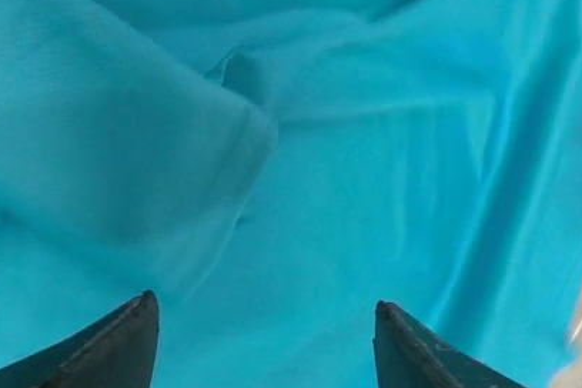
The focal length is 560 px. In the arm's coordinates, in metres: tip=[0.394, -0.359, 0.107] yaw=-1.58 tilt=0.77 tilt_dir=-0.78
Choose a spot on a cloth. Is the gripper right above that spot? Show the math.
Cloth: at (92, 111)
Where the gripper would land: (158, 231)
Gap right in the picture ≈ -0.019 m
Gap up in the picture ≈ 0.045 m
Picture right, in the arm's axes = (cos(yaw), sin(yaw)) = (cos(-1.58), sin(-1.58)) = (-0.009, -1.000)
Picture up, in the arm's axes = (-sin(yaw), cos(yaw)) = (1.000, -0.009)
Move = gap right × picture right + gap up × picture up = -0.019 × (-0.009, -1.000) + 0.045 × (1.000, -0.009) = (0.045, 0.019) m
Goal = tip + move = (0.394, -0.359) + (0.045, 0.019) = (0.439, -0.340) m
Length of the move = √(0.045² + 0.019²) = 0.049 m
Lined up (within 0.02 m)? 0.049 ≥ 0.02, so no
